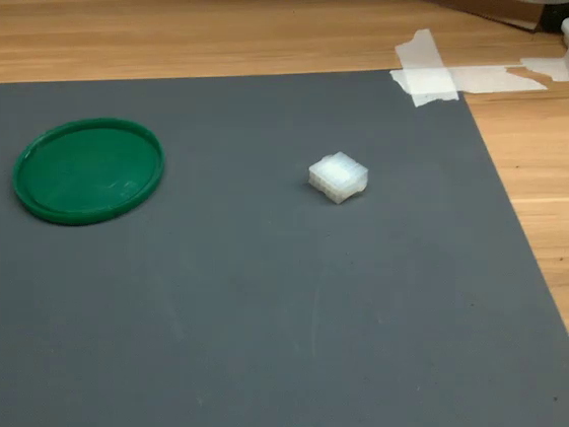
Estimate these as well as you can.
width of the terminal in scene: 3 cm
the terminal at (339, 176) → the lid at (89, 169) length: 15 cm
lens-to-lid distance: 37 cm
